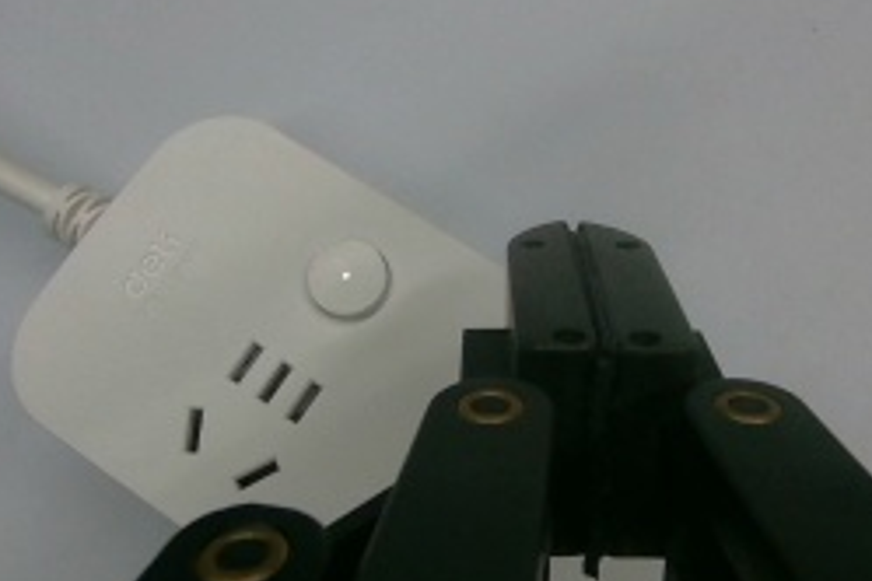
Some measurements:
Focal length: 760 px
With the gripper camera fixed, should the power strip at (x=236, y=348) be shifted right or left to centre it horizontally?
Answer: Right.
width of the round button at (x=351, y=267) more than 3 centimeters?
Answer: Nope.
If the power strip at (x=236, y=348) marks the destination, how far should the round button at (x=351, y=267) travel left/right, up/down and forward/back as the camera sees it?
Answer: 2.0 centimeters to the left, 1.4 centimeters down, 0.2 centimeters back.
